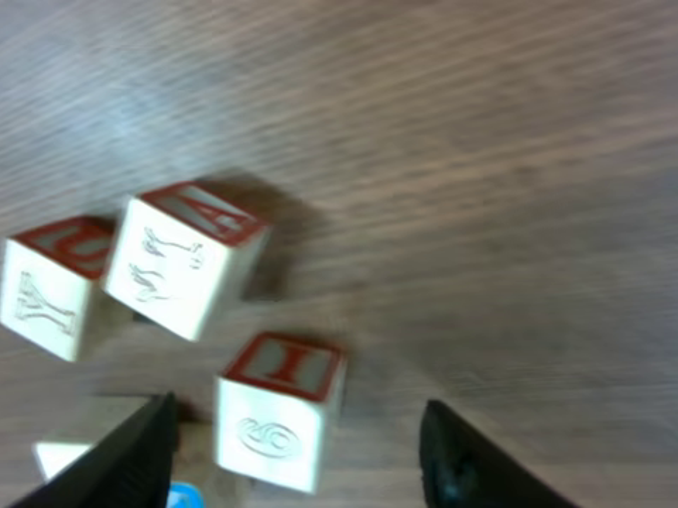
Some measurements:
The red-lettered cube at (x=55, y=308) — depth?
13.2 centimeters

Is the red-lettered cube at (x=55, y=308) within 4 centimeters of the gripper's line of approach? Reply YES or NO.
NO

